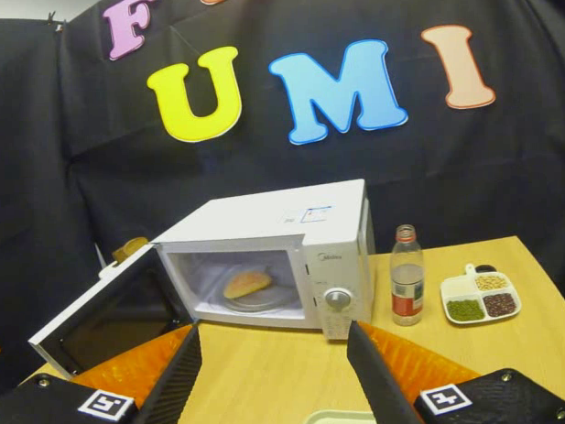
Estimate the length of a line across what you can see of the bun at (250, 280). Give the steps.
True size ≈ 11.2 cm
Edges: (224, 290), (268, 275)
Size in pixels = sqrt((268 - 224)^2 + (290 - 275)^2) = 46 px
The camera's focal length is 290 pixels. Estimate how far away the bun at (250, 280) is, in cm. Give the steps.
Distance = focal length * true size / size in pixels = 290 * 11.2 / 46 = 70.6 cm
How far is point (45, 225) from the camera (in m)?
0.949
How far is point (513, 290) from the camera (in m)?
0.395
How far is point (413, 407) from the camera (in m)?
0.063
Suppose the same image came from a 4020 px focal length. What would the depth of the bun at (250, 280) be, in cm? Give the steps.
Distance = focal length * true size / size in pixels = 4020 * 11.2 / 46 = 978.8 cm
